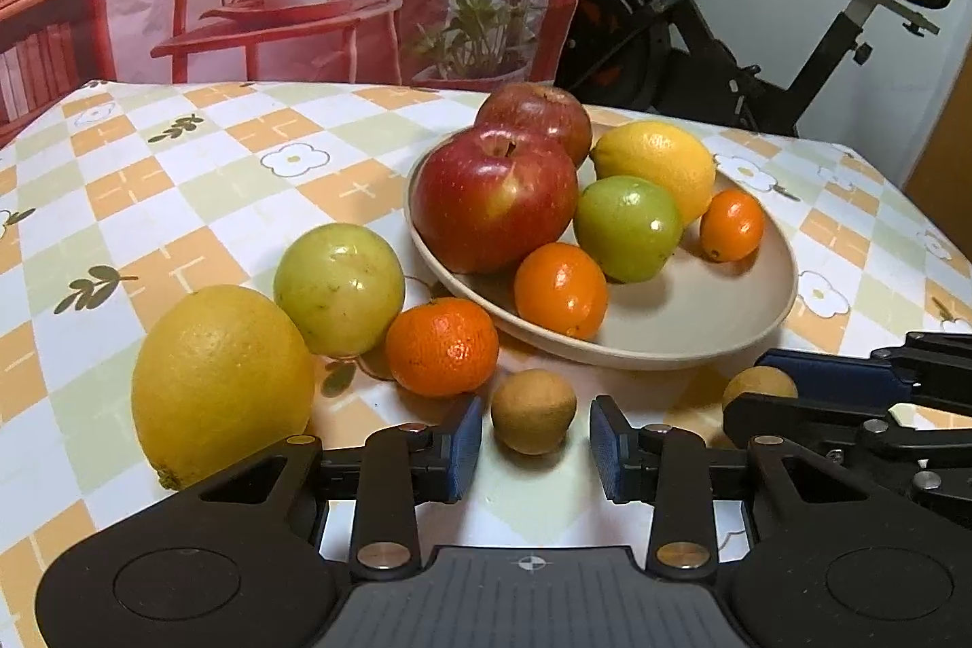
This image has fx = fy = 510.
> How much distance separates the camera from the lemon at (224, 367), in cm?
11.0 centimeters.
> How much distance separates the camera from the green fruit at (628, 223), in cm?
20.3 centimeters.
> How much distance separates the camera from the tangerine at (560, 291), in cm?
17.8 centimeters.
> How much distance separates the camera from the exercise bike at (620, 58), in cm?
120.0 centimeters.
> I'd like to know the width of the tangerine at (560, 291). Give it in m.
0.035 meters.
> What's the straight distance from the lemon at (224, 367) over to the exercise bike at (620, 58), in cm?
128.3 centimeters.
